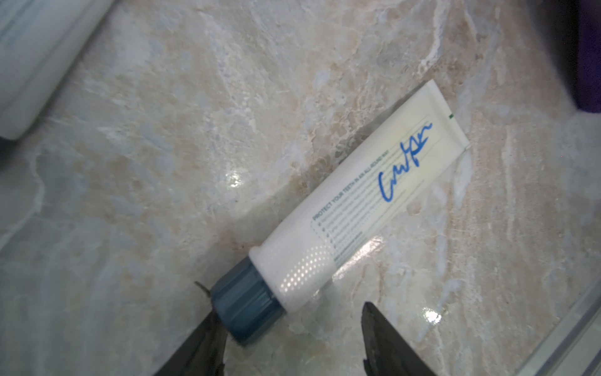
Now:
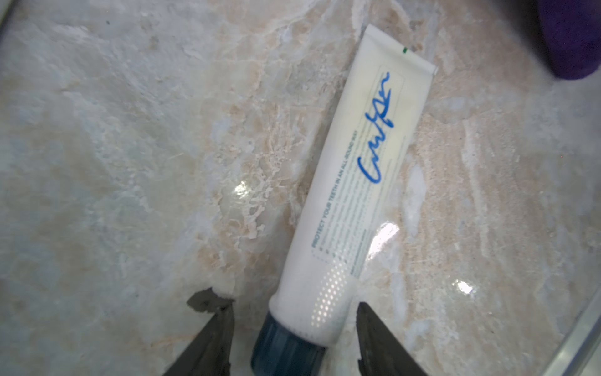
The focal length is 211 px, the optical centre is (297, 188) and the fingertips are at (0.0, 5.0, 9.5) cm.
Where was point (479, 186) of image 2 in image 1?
[512, 181]
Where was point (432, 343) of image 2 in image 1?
[461, 300]
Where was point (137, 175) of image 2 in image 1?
[250, 99]
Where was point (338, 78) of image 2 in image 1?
[417, 64]
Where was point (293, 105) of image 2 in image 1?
[380, 75]
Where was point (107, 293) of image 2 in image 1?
[212, 193]
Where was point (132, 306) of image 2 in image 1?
[230, 209]
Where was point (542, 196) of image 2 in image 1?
[557, 202]
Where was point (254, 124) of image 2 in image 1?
[348, 83]
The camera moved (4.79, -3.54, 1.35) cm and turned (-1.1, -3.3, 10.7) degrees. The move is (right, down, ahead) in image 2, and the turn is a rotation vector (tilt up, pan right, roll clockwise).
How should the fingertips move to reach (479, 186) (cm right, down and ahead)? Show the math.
In image 1: (512, 181)
Lens distortion: small
Corrected for the turn = (512, 181) rotated by (1.1, 3.3, -10.7) degrees = (533, 133)
Shift in x = 533 - 479 = 54 px
Pixels from centre = 533 - 297 = 236 px
Depth = (focal length × move right - pixels from centre × move ahead) / shift = (211 × 4.79 - 236 × 1.35) / 54 = (1010.69 - 318.6) / 54 = 692.09 / 54 = 12.8 cm
Right of the camera = (x - centre x) × depth / focal length = (479 - 297) × 12.8 / 211 = 11.0 cm
Down from the camera = (y - centre y) × depth / focal length = (186 - 188) × 12.8 / 211 = -0.1 cm
From the fingertips = (right, down, depth) - fingertips = (11.0, -0.1, 12.8) - (0.0, 5.0, 9.5) = (11.0, -5.1, 3.3) cm
Would closing now pinch that exact spot? no
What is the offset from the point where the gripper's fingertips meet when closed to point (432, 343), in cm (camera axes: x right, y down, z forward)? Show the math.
In image 1: (461, 300)
Lens distortion: small
Corrected for the turn = (461, 300) rotated by (1.1, 3.3, -10.7) degrees = (499, 266)
Shift in y = 266 - 343 = -77 px
Pixels from centre = 266 - 188 = 78 px
Depth = (focal length × move down - pixels from centre × move ahead) / shift = (211 × (-3.54) - 78 × 1.35) / (-77) = (-746.94 - 105.3) / (-77) = -852.24 / (-77) = 11.1 cm
Right of the camera ≈ 7.1 cm
Down from the camera ≈ 7.7 cm
From the fingertips = (right, down, depth) - fingertips = (7.1, 7.7, 11.1) - (0.0, 5.0, 9.5) = (7.1, 2.7, 1.6) cm
Would closing now pinch that exact spot? no
